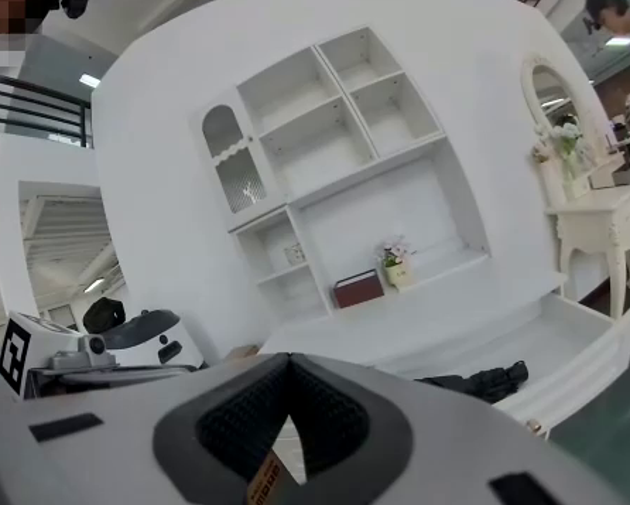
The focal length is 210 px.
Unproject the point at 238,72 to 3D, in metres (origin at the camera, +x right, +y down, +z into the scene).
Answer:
(-0.465, -1.148, 1.058)

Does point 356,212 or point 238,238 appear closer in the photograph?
point 238,238

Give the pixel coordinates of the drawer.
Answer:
(574, 354)

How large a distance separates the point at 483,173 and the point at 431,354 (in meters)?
0.957

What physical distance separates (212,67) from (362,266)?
5.348 feet

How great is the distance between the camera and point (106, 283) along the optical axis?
12.269 ft

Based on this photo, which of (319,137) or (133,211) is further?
(133,211)

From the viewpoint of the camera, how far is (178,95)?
3.751ft

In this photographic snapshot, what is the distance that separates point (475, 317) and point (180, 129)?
5.948 ft

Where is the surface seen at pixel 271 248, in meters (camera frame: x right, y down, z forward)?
(-0.232, -0.023, 1.130)

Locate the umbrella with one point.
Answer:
(483,381)

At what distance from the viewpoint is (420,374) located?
530 mm

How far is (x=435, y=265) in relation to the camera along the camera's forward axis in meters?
0.917

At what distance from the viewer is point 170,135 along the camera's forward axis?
1190mm

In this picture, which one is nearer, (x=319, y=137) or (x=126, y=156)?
(x=319, y=137)

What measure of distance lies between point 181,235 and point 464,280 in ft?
5.072

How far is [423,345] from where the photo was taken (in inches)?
18.38

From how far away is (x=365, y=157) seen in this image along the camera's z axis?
934 mm

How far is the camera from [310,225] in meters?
1.098
